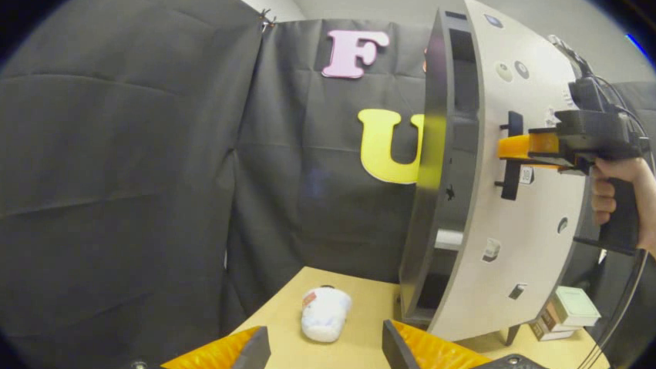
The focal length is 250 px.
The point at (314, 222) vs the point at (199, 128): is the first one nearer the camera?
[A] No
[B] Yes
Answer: A
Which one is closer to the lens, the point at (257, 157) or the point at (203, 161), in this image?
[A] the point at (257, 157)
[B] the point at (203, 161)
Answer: B
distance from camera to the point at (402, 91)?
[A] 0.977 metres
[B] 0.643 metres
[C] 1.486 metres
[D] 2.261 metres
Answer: A
